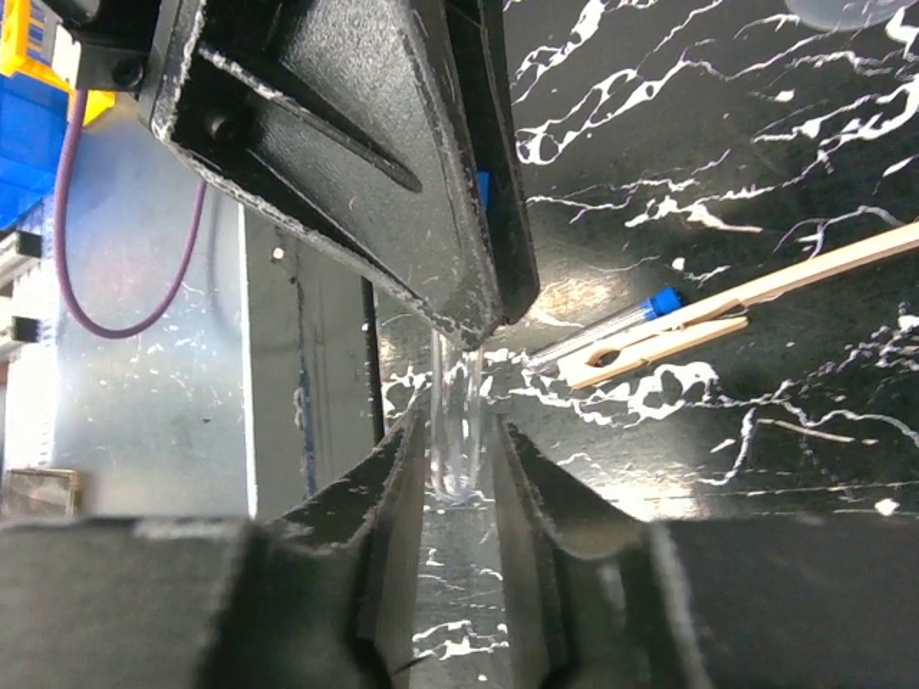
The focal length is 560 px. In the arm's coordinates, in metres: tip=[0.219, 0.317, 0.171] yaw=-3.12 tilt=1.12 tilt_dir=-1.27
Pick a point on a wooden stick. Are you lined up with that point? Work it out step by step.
Wooden stick: at (579, 369)
Spot straight below the gripper: (458, 423)
Error right in the image ~ -0.017 m, ignoring height (the point only appears right of the landing spot because of the viewpoint)
Error up in the image ~ 0.033 m
Image right, in the arm's axes = (cos(yaw), sin(yaw)) = (cos(-3.12), sin(-3.12)) = (-1.000, -0.022)
Image up, in the arm's axes = (-sin(yaw), cos(yaw)) = (0.022, -1.000)
Move = error right * image right + error up * image up = -0.017 * (-1.000, -0.022) + 0.033 * (0.022, -1.000) = (0.018, -0.033) m
New position = tip + move = (0.219, 0.317) + (0.018, -0.033) = (0.237, 0.284) m
Length of the move = sqrt(0.018**2 + (-0.033)**2) = 0.038 m
Lined up (within 0.02 m)? 0.038 >= 0.02, so no
